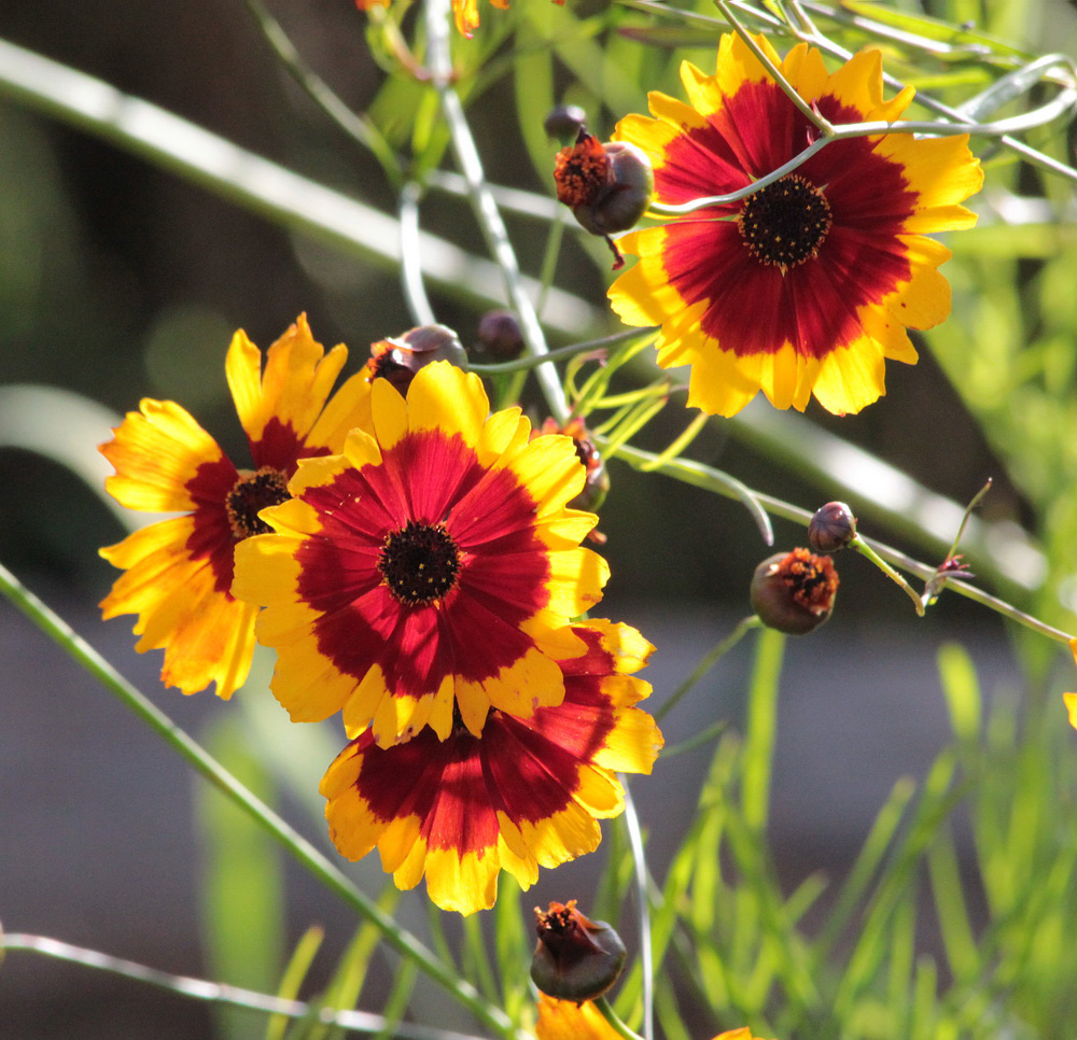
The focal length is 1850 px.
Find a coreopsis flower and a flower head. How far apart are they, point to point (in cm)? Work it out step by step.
Coreopsis flower: pixel (791, 236), depth ≈ 16.3 cm
Flower head: pixel (427, 565), depth ≈ 15.3 cm
Gap in the image plane ≈ 4.3 cm
Depth gap = 16.3 − 15.3 = 1.0 cm
Total distance = √(gap in the image plane² + depth gap²) = √(4.3² + 1.0²) = 4.4 cm
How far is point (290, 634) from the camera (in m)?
0.142
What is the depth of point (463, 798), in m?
0.149
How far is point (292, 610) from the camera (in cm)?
14.3
